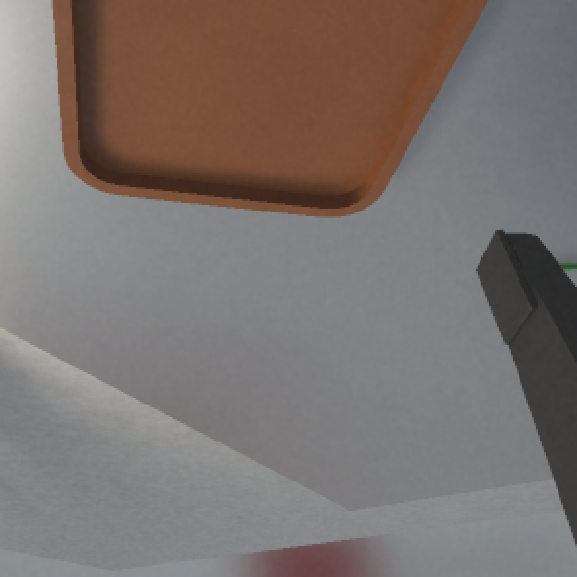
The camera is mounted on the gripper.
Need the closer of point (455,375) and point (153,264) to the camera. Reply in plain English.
Weighing point (455,375) against point (153,264) for camera distance, the nearer is point (153,264).
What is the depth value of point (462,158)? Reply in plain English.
The distance between the camera and point (462,158) comes out to 9.8 inches.
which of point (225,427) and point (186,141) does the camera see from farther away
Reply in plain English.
From the camera's viewpoint, the farther of point (225,427) and point (186,141) is point (225,427).
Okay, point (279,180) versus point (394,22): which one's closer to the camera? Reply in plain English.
Between point (279,180) and point (394,22), the one closer to the camera is point (394,22).
